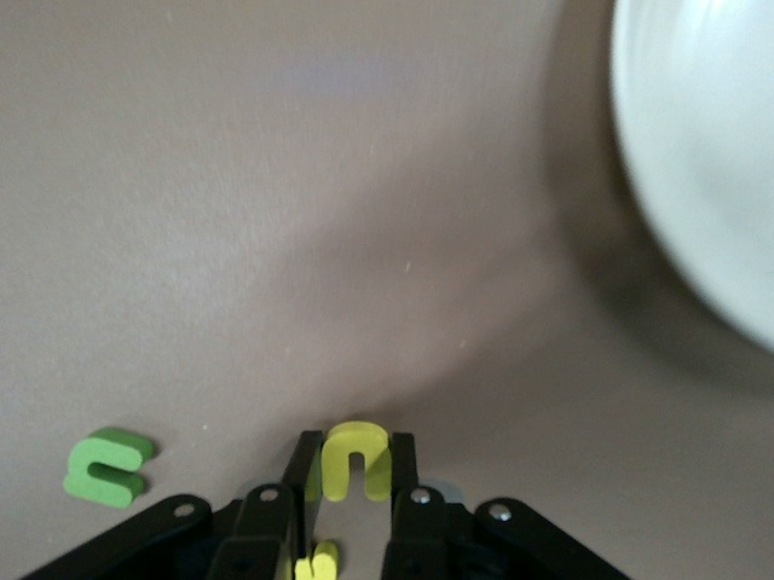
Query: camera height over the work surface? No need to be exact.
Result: roughly 0.16 m
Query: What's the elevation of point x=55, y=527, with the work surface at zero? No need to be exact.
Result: roughly 0.00 m
